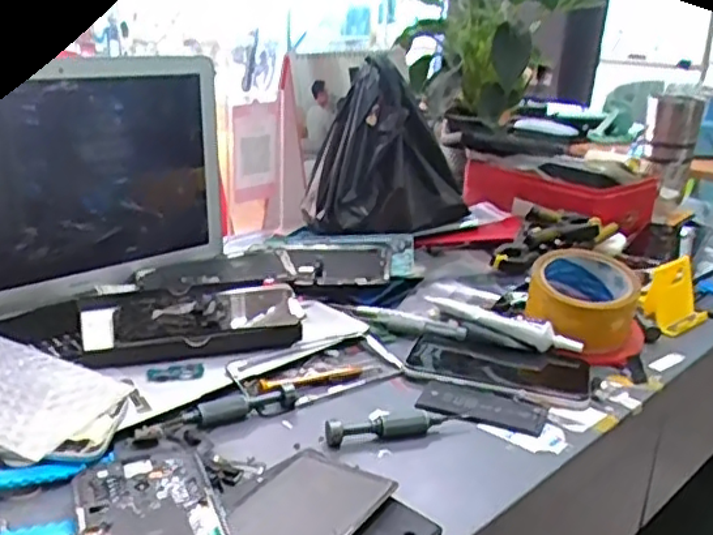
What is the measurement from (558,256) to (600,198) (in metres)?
0.244

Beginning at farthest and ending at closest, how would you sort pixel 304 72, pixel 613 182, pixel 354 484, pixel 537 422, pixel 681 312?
pixel 613 182
pixel 304 72
pixel 681 312
pixel 537 422
pixel 354 484

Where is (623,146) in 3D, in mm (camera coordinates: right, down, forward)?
(755, -342, 2069)

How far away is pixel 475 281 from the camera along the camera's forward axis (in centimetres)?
79.4

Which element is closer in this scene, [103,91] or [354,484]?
[354,484]

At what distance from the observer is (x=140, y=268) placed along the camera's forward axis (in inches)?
29.38

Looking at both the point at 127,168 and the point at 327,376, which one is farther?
the point at 127,168

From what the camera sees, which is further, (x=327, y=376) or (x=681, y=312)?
(x=681, y=312)

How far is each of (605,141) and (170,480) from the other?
1.886m

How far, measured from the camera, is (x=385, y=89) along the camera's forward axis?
33.00 inches

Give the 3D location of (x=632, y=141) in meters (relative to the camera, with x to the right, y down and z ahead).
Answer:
(0.768, -0.351, 2.035)

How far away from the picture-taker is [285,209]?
900mm

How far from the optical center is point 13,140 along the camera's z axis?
81.45 inches

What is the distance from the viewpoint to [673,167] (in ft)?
3.817

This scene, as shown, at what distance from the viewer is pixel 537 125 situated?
72.03 inches

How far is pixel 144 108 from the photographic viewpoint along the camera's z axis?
199.3 centimetres

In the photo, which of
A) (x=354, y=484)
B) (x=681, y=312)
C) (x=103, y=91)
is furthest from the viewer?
(x=103, y=91)

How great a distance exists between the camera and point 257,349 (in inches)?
24.16

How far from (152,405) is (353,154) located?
40.3 centimetres

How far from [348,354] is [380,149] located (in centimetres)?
28.3

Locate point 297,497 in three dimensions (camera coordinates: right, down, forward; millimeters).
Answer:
(-34, 132, 420)

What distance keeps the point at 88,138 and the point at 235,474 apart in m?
1.813

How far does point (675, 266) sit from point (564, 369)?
0.630 ft
